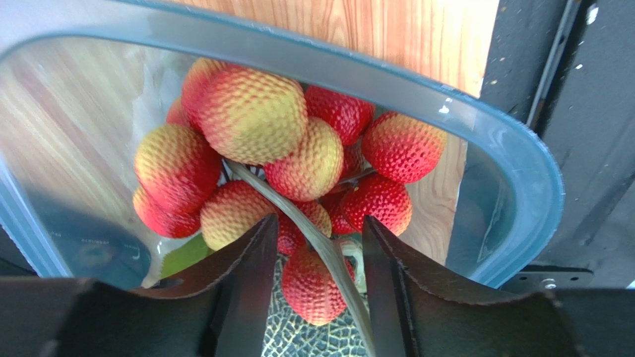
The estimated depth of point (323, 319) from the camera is 154 millimetres.
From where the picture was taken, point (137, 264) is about 329 millimetres away.
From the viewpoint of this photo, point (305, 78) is 94 millimetres away.
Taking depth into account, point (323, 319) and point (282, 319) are 29 millimetres apart.
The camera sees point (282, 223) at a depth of 153 millimetres.
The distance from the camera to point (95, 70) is 186 millimetres.
